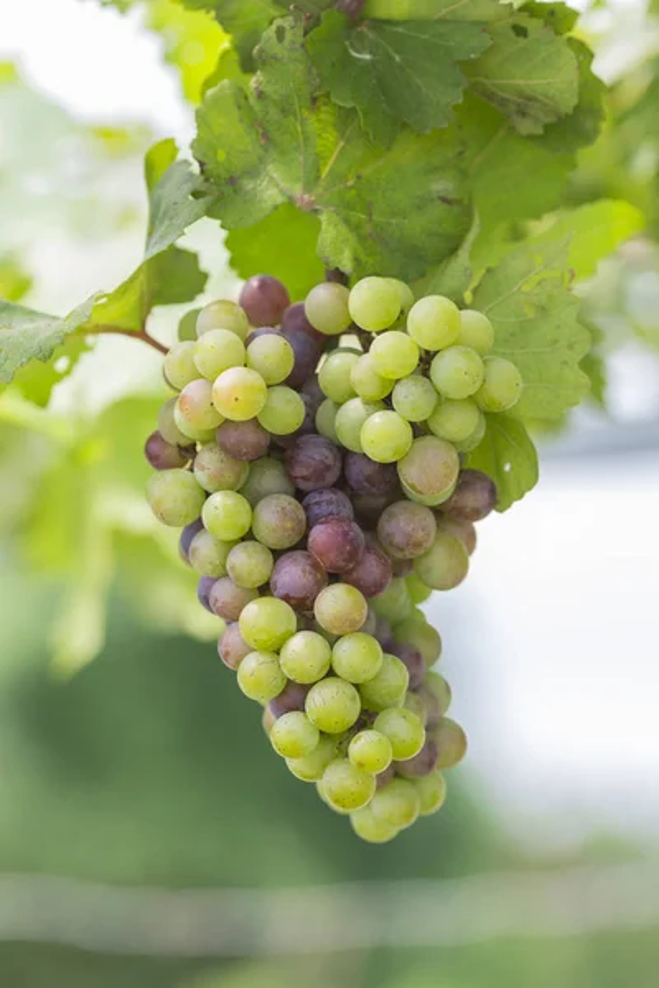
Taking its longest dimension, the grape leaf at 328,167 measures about 9.4 centimeters.
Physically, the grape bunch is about 16.6 centimeters in length.
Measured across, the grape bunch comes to 9.8 centimeters.
